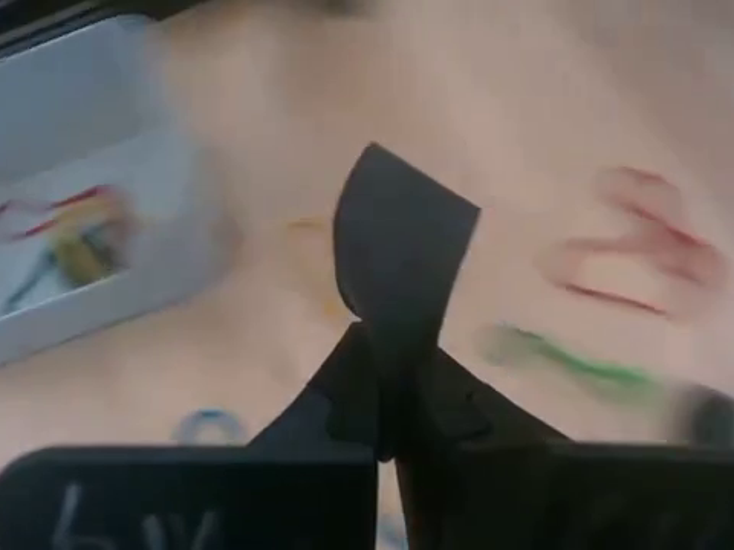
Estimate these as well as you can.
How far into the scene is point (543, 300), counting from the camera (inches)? 10.4 in.
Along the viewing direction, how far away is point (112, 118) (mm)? 301 mm.
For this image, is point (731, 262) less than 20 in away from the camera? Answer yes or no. Yes.
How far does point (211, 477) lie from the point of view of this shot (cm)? 3.3 cm.
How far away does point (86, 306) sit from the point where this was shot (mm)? 236 mm.
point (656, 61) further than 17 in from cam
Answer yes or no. No.
